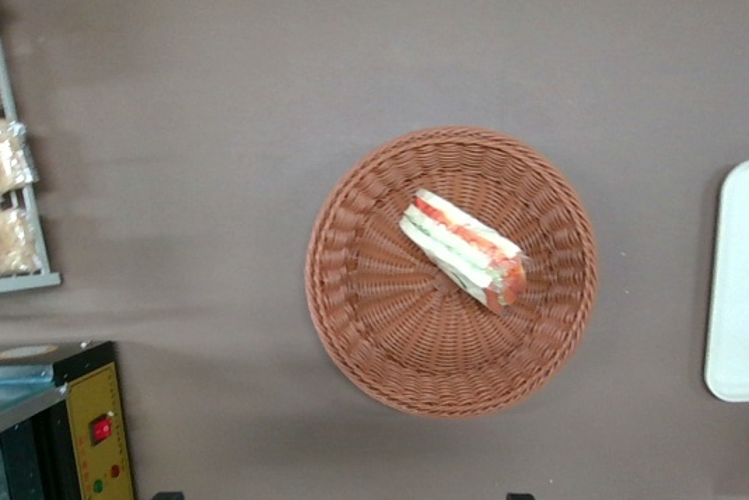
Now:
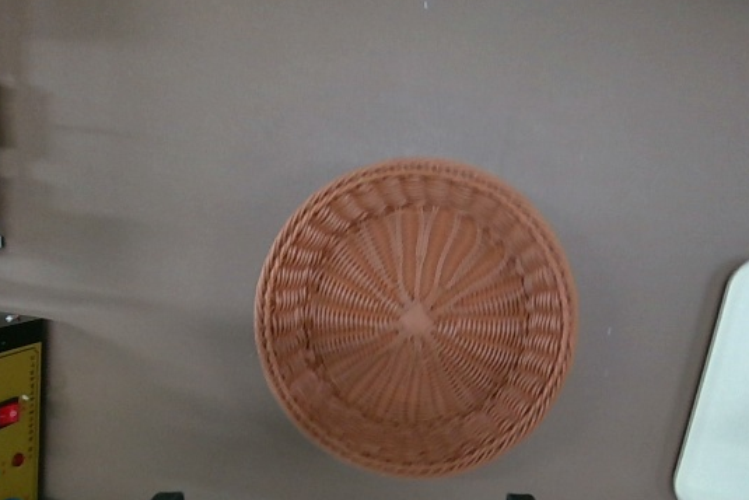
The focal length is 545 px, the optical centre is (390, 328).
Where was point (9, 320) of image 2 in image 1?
[83, 346]
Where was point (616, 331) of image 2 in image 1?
[630, 252]
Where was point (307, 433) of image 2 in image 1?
[373, 394]
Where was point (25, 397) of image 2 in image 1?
[111, 413]
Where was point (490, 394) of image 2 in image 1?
[528, 330]
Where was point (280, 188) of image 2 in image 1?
[305, 181]
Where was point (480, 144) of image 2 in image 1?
[478, 107]
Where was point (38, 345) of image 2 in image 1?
[112, 365]
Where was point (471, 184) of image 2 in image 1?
[479, 142]
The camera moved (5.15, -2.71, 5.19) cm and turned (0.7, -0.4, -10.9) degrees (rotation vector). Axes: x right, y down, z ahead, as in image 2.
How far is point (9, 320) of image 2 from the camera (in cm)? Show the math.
In image 1: (83, 346)
Lens distortion: small
With the camera's turn undone = (83, 346) rotated by (-0.7, 0.4, 10.9) degrees = (90, 295)
Disparity in x = 90 - 9 = 81 px
Pixels from centre = 90 - 390 = -300 px
Depth = (focal length * move right - pixels from centre * move ahead) / disparity = (545 * 5.15 - (-300) * 5.19) / 81 = (2806.75 - (-1557)) / 81 = 4363.75 / 81 = 53.9 cm
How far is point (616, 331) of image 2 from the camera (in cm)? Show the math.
In image 1: (630, 252)
Lens distortion: small
With the camera's turn undone = (630, 252) rotated by (-0.7, 0.4, 10.9) degrees = (644, 306)
Disparity in x = 644 - 616 = 28 px
Pixels from centre = 644 - 390 = 254 px
Depth = (focal length * move right - pixels from centre * move ahead) / disparity = (545 * 5.15 - 254 * 5.19) / 28 = (2806.75 - 1318.26) / 28 = 1488.49 / 28 = 53.2 cm
